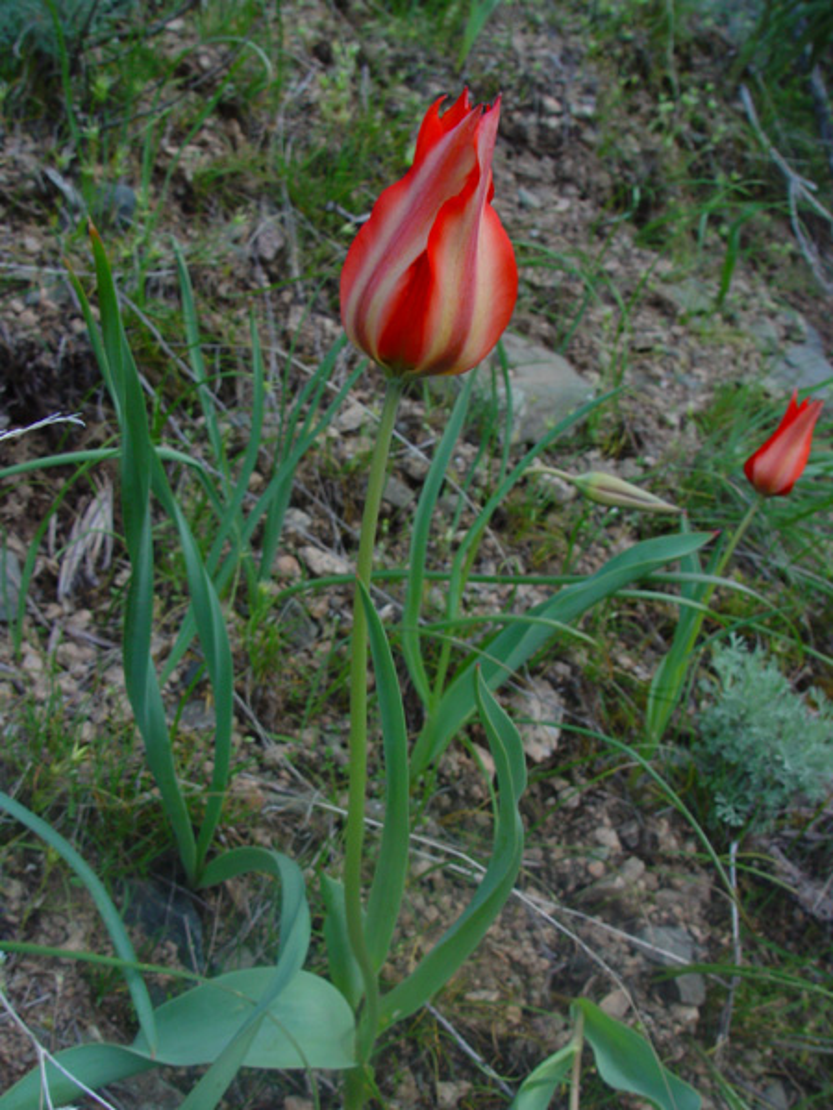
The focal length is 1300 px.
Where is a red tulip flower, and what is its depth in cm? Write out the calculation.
Position in the image: (434, 254)
Endpoints: (408, 372), (467, 91)
Size in the image = √((467 - 408)² + (372 - 91)²) = 287 px
True size ≈ 5.9 cm
Depth = focal length × true size / size in the image = 1300 × 5.9 / 287 = 26.7 cm
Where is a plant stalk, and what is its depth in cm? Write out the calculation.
Position in the image: (361, 744)
Endpoints: (350, 1105), (389, 378)
Size in the image = √((389 - 350)² + (1105 - 378)²) = 728 px
True size ≈ 16.8 cm
Depth = focal length × true size / size in the image = 1300 × 16.8 / 728 = 30.0 cm
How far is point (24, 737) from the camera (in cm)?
37.7
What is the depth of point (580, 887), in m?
0.423
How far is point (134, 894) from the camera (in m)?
0.362
